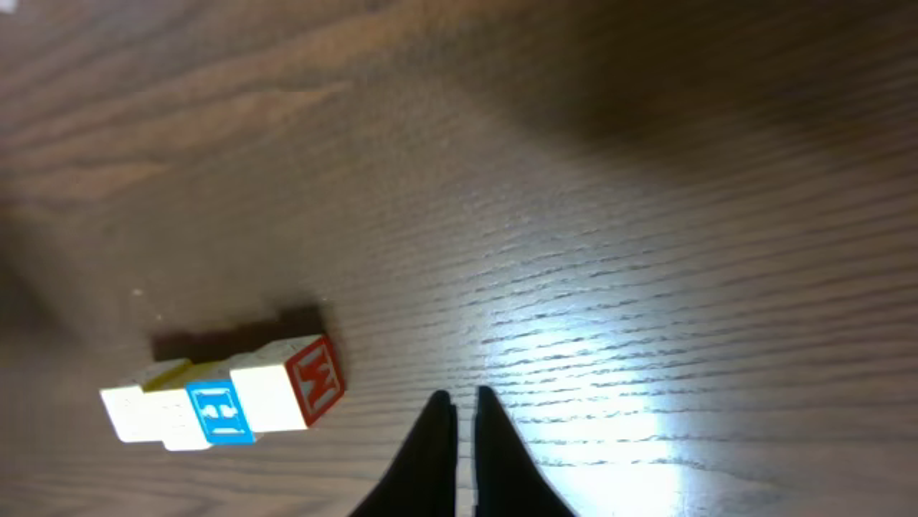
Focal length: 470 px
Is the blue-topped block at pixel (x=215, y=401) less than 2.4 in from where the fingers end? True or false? false
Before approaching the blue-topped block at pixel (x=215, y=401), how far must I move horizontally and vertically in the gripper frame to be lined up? 4.1 in left, 2.7 in down
